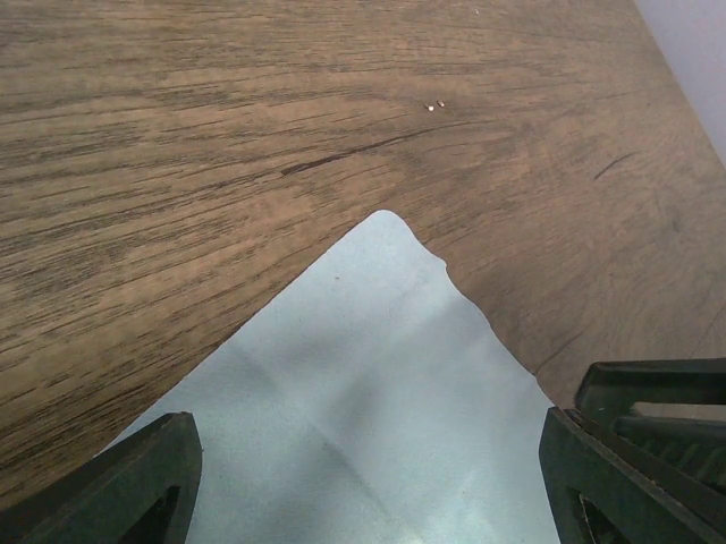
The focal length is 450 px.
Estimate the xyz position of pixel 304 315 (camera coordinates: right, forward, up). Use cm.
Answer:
(-1.8, 12.5, -1.1)

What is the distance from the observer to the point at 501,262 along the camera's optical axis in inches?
7.11

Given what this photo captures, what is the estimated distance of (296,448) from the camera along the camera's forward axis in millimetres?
113

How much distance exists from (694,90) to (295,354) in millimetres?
486

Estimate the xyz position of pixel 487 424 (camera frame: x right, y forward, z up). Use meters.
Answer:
(0.040, 0.150, -0.050)

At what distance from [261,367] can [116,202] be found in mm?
54

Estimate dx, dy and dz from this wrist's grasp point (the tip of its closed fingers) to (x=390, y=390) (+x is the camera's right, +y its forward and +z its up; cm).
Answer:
(0.6, 3.8, 0.0)

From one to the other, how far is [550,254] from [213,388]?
0.517 ft

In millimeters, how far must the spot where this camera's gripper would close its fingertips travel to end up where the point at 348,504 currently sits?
33

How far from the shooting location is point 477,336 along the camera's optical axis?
16.0 centimetres

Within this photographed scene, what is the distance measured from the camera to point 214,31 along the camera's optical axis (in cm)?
13.8

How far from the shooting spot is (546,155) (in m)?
0.226

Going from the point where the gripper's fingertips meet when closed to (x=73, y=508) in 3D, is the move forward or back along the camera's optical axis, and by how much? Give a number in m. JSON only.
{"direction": "back", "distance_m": 0.037}

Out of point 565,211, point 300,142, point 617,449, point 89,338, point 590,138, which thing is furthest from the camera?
point 590,138

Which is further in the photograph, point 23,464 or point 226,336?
point 226,336

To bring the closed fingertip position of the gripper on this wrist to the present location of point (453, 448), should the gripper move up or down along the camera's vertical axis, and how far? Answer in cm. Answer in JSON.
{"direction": "down", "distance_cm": 2.0}

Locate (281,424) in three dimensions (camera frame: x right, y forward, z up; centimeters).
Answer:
(-2.2, 11.3, -3.8)

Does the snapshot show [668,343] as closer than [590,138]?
Yes

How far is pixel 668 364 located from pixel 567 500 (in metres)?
0.065

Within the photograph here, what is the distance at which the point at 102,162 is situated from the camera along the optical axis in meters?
0.108

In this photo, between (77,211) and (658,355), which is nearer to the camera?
(77,211)

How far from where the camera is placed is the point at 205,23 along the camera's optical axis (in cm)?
13.7

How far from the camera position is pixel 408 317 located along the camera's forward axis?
0.145 meters

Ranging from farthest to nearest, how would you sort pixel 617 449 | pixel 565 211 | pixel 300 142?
1. pixel 565 211
2. pixel 300 142
3. pixel 617 449

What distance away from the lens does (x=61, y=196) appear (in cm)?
10.1

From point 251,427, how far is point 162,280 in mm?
42
